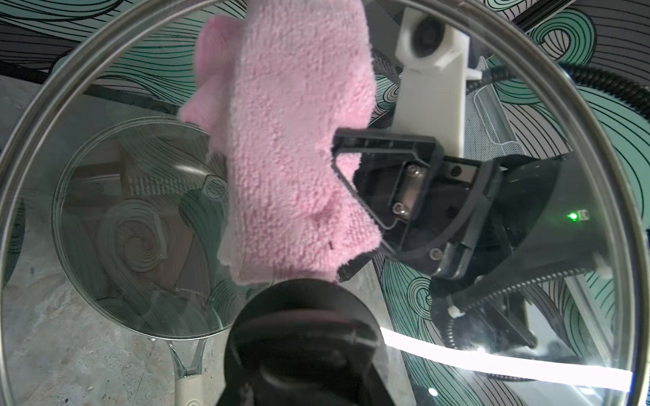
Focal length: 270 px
How far is pixel [254, 353] to the small fluffy pink terry cloth at [284, 127] (millimetres)?
Answer:
About 77mm
what is distance of the small fluffy pink terry cloth at [284, 127] to the camera
Answer in millimetres.
Answer:
About 108mm
From the camera's viewpoint, is pixel [255, 2] closer in than pixel [136, 347]? Return a boolean.
Answer:
True
Could you tell me how far apart pixel [255, 2] and pixel [6, 203] really are (millimetres)?
Answer:
About 133mm
Give me the range from the camera to pixel [6, 203]. Answer in millimetres.
Answer:
About 104mm
Verify: pixel [254, 353] has smaller depth from the camera than pixel [616, 223]. Return a boolean.
Answer:
True
